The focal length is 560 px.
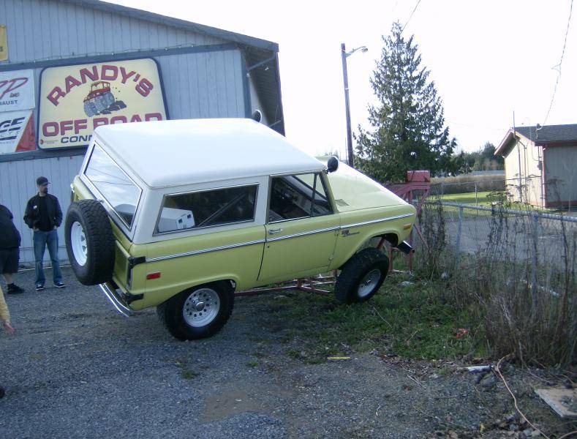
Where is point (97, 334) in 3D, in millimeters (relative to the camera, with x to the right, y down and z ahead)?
(-2229, 1345, 6531)

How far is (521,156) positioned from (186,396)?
2871 centimetres

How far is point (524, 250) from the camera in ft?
20.3

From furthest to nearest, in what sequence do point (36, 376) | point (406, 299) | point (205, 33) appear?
point (205, 33) → point (406, 299) → point (36, 376)

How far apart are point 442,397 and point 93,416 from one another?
9.45 feet

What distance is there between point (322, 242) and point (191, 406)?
2687 mm

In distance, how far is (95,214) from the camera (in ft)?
18.3

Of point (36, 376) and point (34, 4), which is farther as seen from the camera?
point (34, 4)

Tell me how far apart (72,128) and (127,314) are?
736 centimetres

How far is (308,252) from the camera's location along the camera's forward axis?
6.59 meters

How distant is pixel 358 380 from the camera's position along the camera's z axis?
519 cm

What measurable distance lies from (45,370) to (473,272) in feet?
16.4

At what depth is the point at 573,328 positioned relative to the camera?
500cm

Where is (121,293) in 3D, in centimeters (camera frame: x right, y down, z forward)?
(-176, 78, 589)

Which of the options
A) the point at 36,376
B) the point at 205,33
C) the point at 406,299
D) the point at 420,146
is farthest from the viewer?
the point at 420,146

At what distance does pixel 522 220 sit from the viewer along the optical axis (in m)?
6.25

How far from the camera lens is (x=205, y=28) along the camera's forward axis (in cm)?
1183

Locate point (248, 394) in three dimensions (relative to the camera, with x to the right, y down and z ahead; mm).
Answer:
(-354, 1542, 4926)

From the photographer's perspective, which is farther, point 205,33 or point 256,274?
point 205,33

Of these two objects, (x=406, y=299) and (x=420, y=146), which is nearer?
(x=406, y=299)

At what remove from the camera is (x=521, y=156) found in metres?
29.8

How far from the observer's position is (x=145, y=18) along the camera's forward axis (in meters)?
11.9

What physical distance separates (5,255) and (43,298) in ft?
2.82
